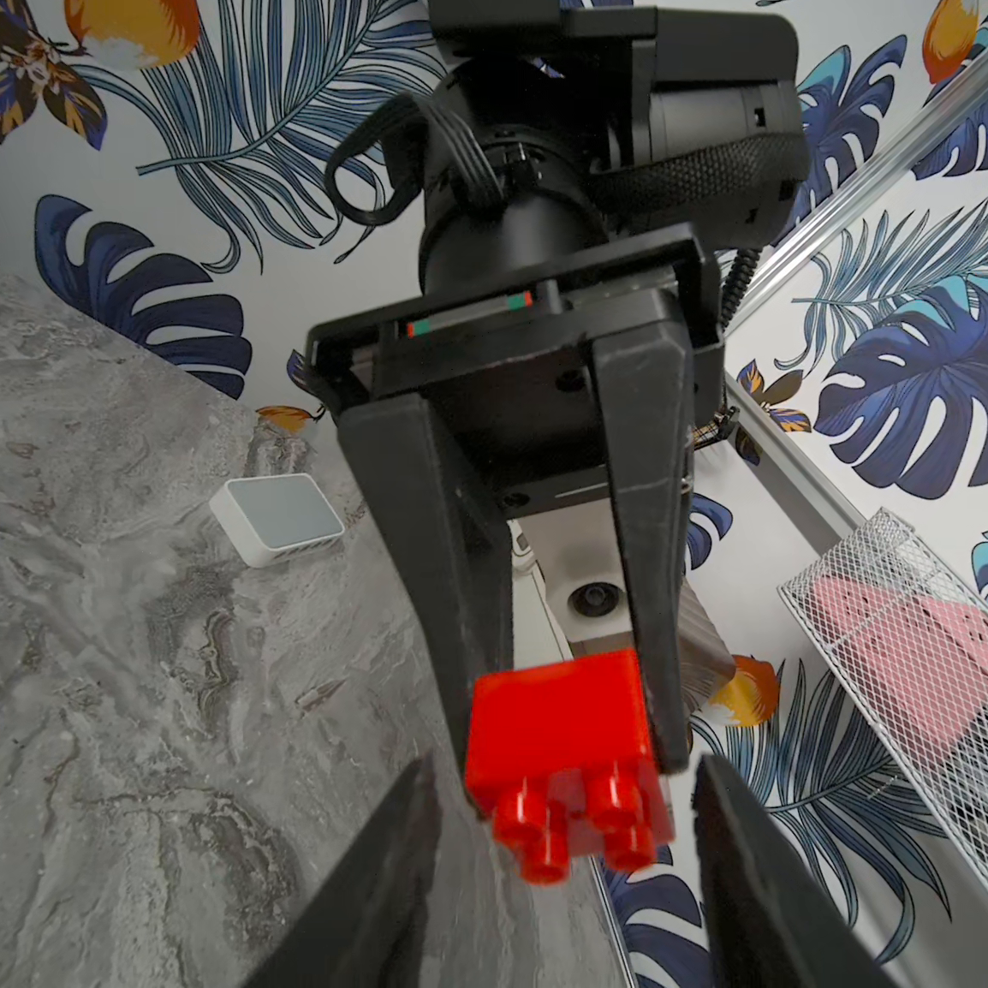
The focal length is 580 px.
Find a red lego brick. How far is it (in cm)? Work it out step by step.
Position in the image: (561, 758)
Opposite edges: (469, 791), (652, 755)
Span in the image = sqrt((652 - 469)^2 + (791 - 755)^2) = 187 px
Physical span: about 3.1 cm
Depth = focal length * physical span / span in the image = 580 * 3.1 / 187 = 9.6 cm
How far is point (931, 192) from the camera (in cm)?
70.8
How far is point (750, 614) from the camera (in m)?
0.621
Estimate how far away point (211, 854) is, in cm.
31.1
